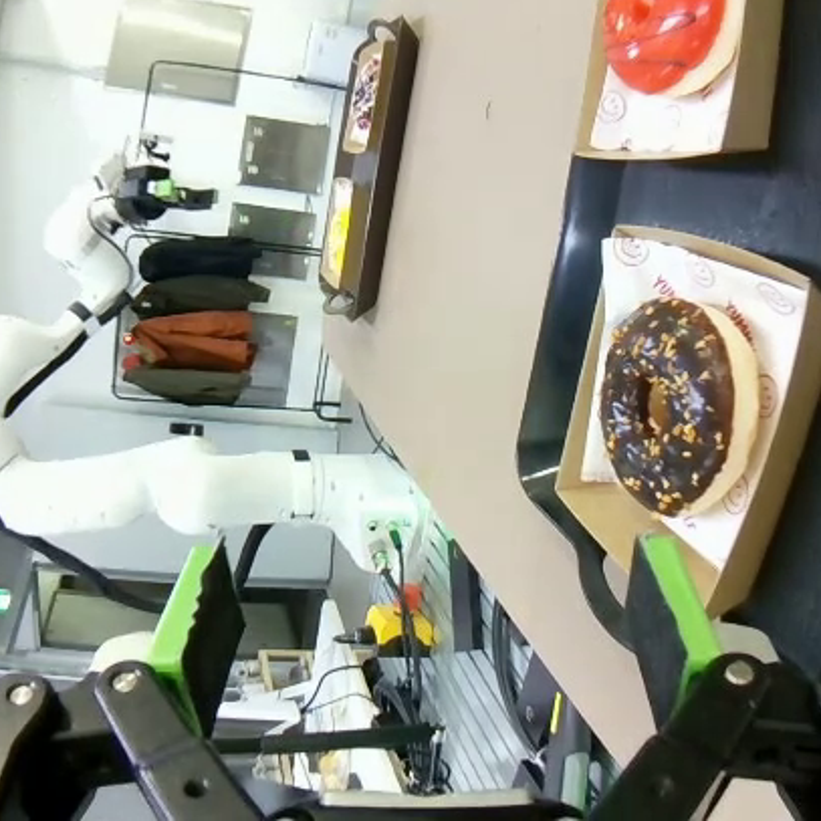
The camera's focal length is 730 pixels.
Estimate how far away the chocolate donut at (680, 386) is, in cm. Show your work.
True size ≈ 9.1 cm
Edges: (678, 299), (678, 513)
Size in the image = 513 − 299 = 214 px
Distance from the camera = focal length × true size / size in the image = 730 × 9.1 / 214 = 31.0 cm
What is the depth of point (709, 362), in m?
0.272
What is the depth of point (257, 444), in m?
4.512
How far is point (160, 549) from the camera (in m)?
4.183
